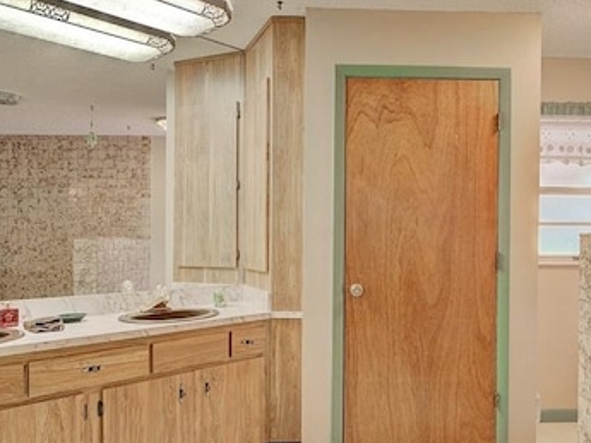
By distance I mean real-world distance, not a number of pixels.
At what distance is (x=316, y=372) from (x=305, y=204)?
0.95 m

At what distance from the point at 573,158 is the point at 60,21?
317cm

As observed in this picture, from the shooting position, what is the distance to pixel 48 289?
8.17 ft

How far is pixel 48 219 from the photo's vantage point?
8.02 ft

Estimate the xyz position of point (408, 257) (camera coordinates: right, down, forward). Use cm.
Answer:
(65, 21, 255)

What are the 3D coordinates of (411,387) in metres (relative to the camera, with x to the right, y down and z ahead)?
(0.66, 0.94, 2.51)

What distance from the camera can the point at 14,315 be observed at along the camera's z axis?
2329 mm

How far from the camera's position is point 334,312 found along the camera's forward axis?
258cm

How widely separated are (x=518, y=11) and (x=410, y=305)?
1762mm

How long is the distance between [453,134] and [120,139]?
1.86 metres

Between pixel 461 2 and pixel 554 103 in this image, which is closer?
pixel 461 2

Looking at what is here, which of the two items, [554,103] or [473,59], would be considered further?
[554,103]

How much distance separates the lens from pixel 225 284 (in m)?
3.02

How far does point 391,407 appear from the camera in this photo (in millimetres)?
2522

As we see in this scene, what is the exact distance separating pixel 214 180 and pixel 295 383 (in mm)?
1356

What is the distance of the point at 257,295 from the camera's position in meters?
2.85

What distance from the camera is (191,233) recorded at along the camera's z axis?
9.92 feet

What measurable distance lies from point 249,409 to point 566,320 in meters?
2.25

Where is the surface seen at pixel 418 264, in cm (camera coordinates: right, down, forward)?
(71, 25, 254)

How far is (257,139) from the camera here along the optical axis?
9.44 feet
